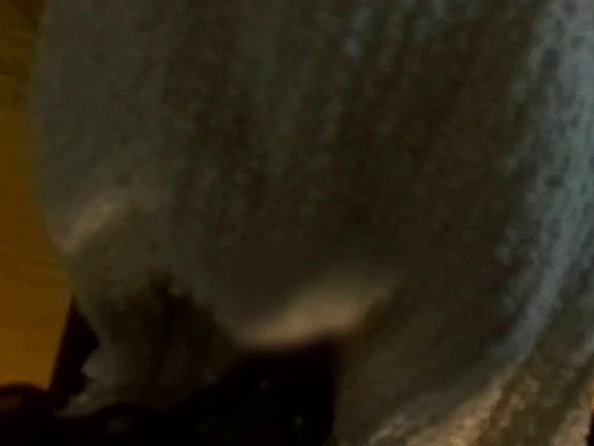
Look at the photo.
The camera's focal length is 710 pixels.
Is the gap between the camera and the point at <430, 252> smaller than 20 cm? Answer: Yes
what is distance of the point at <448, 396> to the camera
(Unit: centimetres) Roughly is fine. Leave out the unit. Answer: 12
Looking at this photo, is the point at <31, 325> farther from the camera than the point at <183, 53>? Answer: Yes
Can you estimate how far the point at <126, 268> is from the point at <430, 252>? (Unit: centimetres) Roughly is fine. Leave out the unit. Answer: 6
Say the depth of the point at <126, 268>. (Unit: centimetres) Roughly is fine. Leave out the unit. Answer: 13
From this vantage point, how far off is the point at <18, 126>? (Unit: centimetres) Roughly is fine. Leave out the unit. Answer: 25
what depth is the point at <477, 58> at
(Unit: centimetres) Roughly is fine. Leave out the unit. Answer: 11
